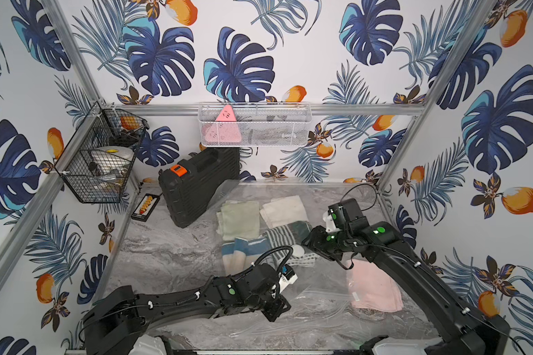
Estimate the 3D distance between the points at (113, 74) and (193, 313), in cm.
82.9
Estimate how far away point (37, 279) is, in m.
0.673
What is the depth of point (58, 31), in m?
0.743
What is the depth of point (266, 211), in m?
1.111
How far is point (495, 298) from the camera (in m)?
0.681
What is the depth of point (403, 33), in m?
0.774
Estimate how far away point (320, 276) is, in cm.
94.4
